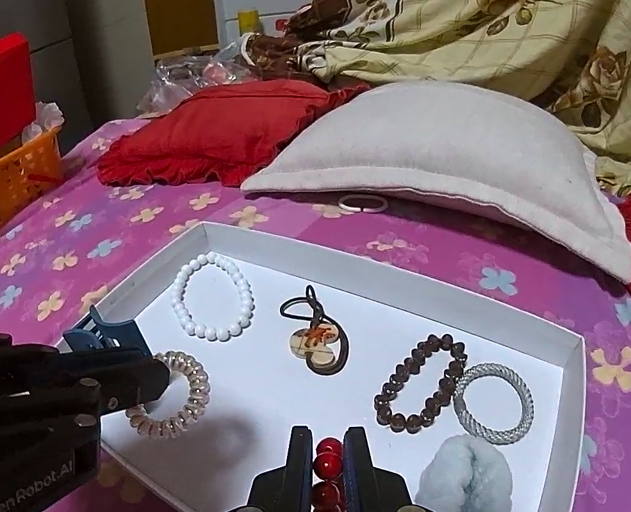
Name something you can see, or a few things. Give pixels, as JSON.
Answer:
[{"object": "red bead bracelet", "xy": [328, 493]}]

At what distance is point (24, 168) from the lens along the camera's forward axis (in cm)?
50.7

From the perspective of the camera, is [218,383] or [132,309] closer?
[218,383]

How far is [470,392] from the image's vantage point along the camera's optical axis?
0.763ft

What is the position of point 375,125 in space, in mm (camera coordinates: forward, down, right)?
(417, -147, 64)

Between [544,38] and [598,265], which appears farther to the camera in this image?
[544,38]

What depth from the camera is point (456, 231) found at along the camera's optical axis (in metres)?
0.395

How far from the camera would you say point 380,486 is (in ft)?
0.257

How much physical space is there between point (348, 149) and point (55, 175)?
0.502 m

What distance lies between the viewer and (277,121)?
1.666ft

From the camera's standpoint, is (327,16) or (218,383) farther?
(327,16)

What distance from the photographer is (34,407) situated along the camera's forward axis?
0.090 m

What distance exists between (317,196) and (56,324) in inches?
12.32

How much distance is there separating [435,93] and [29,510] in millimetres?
512

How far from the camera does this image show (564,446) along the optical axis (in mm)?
178

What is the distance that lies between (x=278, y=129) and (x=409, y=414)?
0.400 m

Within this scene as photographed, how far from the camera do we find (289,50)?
0.917 m

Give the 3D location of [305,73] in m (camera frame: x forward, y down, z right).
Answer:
(0.848, -0.427, -0.022)
